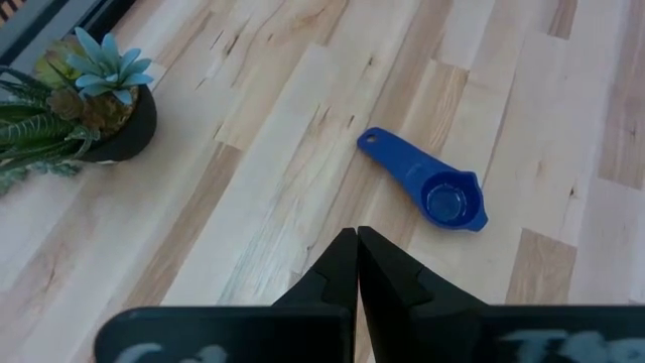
Operator: Tell me the distance between the potted plant near 86,112 and the surface at 616,27. Tell me briefly.
Robot: Around 531 mm.
Operator: Tell me the distance between the surface at 87,304 and the dark blue cup near 428,187. Tell me briefly.
Robot: Around 314 mm.
Operator: Tell me the distance between the surface at 615,260 and the surface at 240,54. Tell me briefly.
Robot: Around 414 mm.
